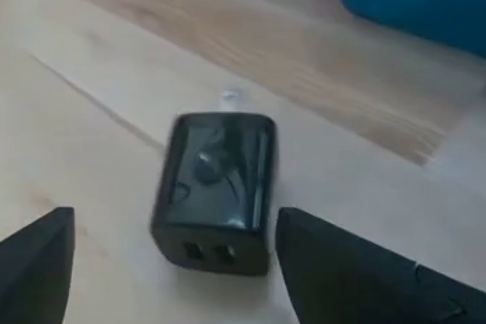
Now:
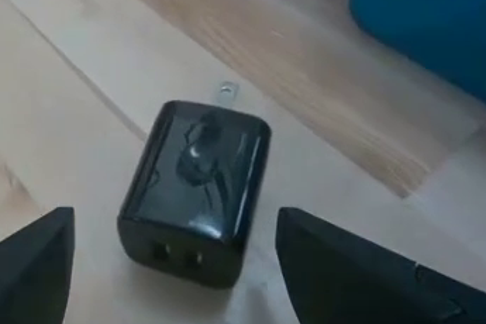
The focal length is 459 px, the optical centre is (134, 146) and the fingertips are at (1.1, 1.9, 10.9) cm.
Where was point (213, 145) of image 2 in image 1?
[221, 147]
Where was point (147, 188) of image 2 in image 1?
[172, 195]
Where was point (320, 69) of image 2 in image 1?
[324, 60]
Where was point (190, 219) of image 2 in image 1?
[215, 216]
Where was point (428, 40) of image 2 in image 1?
[421, 12]
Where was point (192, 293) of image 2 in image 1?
[231, 286]
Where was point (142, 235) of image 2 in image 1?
[175, 239]
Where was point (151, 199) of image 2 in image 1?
[176, 205]
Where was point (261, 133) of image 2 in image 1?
[266, 128]
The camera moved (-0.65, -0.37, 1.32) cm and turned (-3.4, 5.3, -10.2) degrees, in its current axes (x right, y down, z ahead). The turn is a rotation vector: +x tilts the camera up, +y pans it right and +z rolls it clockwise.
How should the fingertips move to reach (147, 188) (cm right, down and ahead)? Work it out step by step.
In image 1: (172, 195)
Lens distortion: small
Corrected for the turn = (172, 195) rotated by (3.4, -5.3, 10.2) degrees = (123, 170)
Parallax in x = 123 - 147 = -24 px
Pixels from centre = 123 - 134 = -11 px
Depth = (focal length × move right - pixels from centre × move ahead) / parallax = (459 × (-0.65) - (-11) × 1.32) / (-24) = (-298.35 - (-14.52)) / (-24) = -283.83 / (-24) = 11.8 cm
Right of the camera = (x - centre x) × depth / focal length = (147 - 134) × 11.8 / 459 = 0.3 cm
Down from the camera = (y - centre y) × depth / focal length = (188 - 146) × 11.8 / 459 = 1.1 cm
Offset = (right, down, depth) - fingertips = (0.3, 1.1, 11.8) - (1.1, 1.9, 10.9) = (-0.8, -0.8, 0.9) cm
Between the fingers? maybe
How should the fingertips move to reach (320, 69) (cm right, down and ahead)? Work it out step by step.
In image 1: (324, 60)
Lens distortion: small
Corrected for the turn = (324, 60) rotated by (3.4, -5.3, 10.2) degrees = (292, 66)
Parallax in x = 292 - 320 = -28 px
Pixels from centre = 292 - 134 = 158 px
Depth = (focal length × move right - pixels from centre × move ahead) / parallax = (459 × (-0.65) - 158 × 1.32) / (-28) = (-298.35 - 208.56) / (-28) = -506.91 / (-28) = 18.1 cm
Right of the camera = (x - centre x) × depth / focal length = (320 - 134) × 18.1 / 459 = 7.3 cm
Down from the camera = (y - centre y) × depth / focal length = (69 - 146) × 18.1 / 459 = -3.0 cm
Offset = (right, down, depth) - fingertips = (7.3, -3.0, 18.1) - (1.1, 1.9, 10.9) = (6.2, -4.9, 7.2) cm
Between the fingers? no
